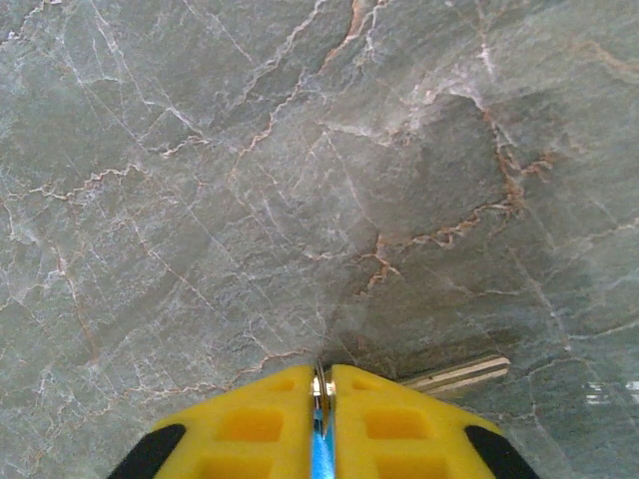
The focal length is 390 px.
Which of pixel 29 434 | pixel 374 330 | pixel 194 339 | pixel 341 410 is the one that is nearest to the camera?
pixel 341 410

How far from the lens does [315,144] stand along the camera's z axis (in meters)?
0.090

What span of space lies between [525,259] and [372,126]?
4.2cm

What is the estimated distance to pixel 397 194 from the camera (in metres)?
0.085

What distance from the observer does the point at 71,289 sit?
13.0 cm

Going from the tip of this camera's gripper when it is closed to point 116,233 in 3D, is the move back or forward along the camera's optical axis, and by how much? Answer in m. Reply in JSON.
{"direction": "forward", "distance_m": 0.024}

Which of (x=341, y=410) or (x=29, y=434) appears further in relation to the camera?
(x=29, y=434)

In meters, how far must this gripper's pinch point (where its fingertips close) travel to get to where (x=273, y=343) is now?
0.019

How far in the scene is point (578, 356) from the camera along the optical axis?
79 mm

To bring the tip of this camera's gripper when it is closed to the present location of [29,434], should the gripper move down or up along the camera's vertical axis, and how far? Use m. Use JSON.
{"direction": "down", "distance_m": 0.045}

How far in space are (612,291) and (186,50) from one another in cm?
10.9

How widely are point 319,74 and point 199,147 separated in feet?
0.121

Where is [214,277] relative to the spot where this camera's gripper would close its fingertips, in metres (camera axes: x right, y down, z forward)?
(-0.031, -0.024, 0.014)

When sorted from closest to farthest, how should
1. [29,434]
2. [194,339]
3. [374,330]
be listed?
[374,330], [194,339], [29,434]

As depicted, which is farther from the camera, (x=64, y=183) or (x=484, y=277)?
(x=64, y=183)

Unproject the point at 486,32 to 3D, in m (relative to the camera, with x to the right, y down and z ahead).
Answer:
(0.031, -0.039, 0.073)

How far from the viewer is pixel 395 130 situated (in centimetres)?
8.3

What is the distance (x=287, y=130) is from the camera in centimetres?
9.2

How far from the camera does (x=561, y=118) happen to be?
72 millimetres

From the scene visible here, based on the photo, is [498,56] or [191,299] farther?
[191,299]

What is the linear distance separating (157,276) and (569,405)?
0.109 meters

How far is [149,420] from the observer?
12.9 centimetres

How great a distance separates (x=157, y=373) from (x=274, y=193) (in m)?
0.073

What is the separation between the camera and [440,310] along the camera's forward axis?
0.286 ft

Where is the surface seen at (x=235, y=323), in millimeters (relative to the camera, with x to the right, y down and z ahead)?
(-25, 24, 108)

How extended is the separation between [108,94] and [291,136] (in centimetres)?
5.7

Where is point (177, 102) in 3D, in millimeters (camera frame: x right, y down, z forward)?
(-38, -35, 101)
